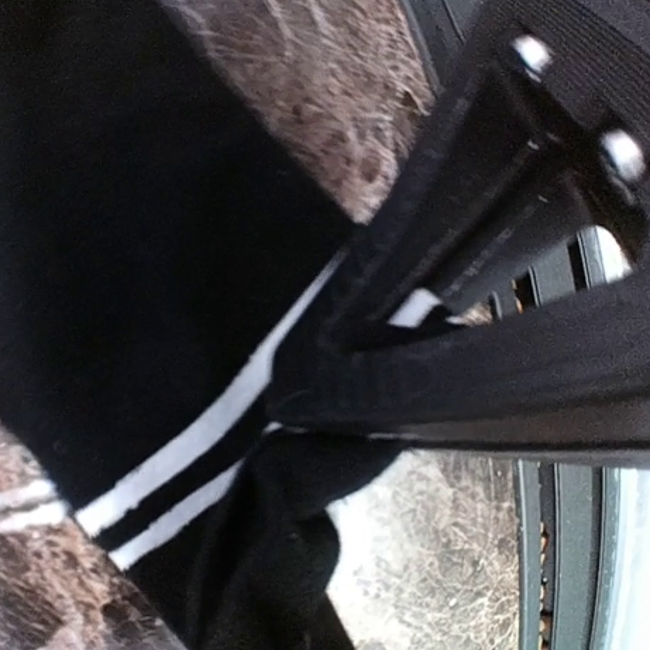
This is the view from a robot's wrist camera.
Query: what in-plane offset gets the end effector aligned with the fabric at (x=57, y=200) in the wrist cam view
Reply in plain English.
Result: To line the gripper up with the fabric, it should move 0.039 m left and 0.075 m up.
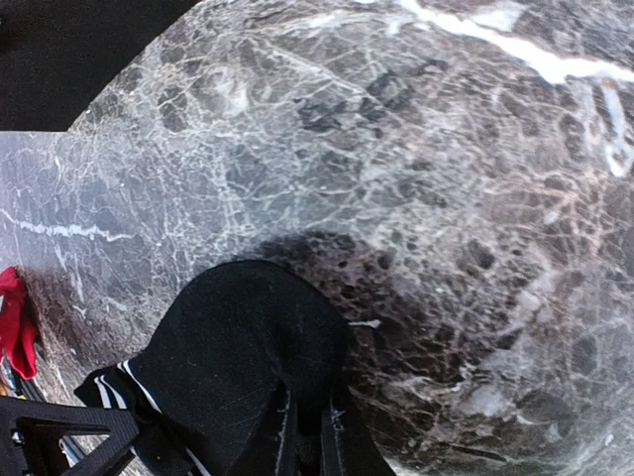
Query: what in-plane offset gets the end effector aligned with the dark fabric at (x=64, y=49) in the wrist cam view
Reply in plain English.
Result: To line the gripper up with the dark fabric at (x=64, y=49), it should move 0.088 m left and 0.111 m up.
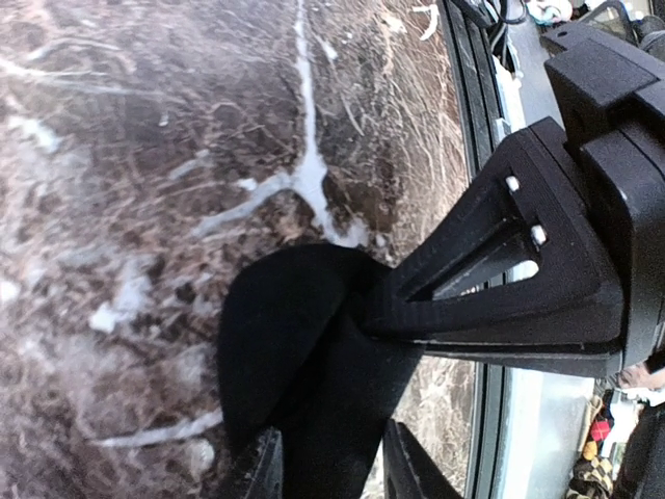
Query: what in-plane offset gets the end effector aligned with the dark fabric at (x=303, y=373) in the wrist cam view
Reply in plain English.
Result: To line the gripper up with the dark fabric at (x=303, y=373), it should move 0.008 m left and 0.013 m up.
